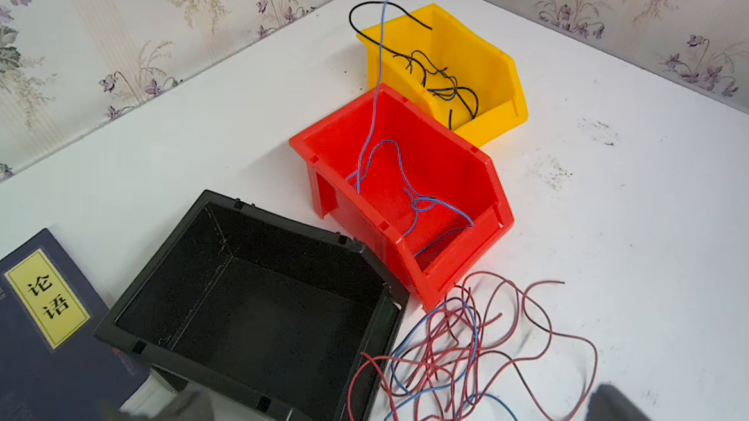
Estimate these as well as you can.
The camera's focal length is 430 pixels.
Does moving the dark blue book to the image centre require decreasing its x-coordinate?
No.
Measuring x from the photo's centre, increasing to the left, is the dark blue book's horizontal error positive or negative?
Positive.
